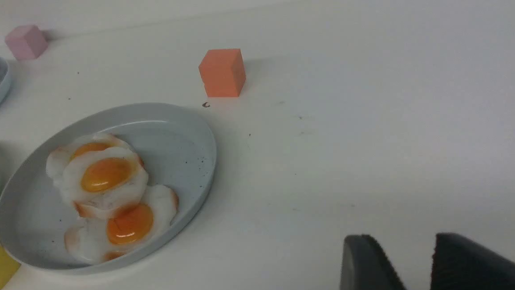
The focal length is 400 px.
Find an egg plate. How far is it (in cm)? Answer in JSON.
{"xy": [180, 147], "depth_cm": 36.7}
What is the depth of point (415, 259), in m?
0.251
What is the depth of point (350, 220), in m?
0.279
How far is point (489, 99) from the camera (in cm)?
33.4
